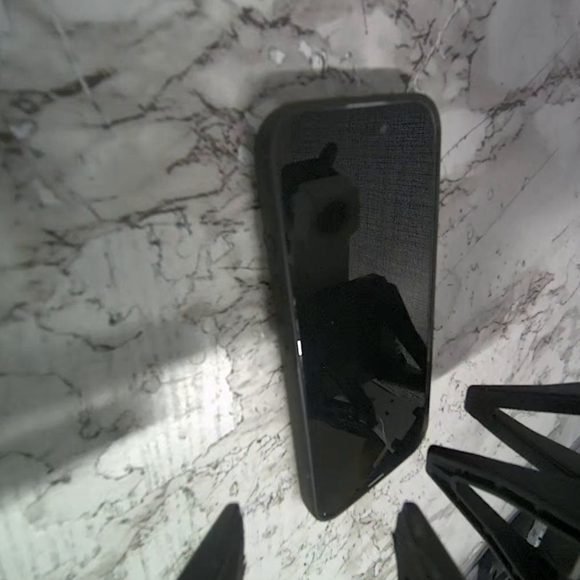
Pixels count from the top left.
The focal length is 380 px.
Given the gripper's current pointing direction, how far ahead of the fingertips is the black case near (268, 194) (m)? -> 0.050
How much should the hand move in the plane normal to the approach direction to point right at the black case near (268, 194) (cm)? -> 1.2 left, 6.6 up
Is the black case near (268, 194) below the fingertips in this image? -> no
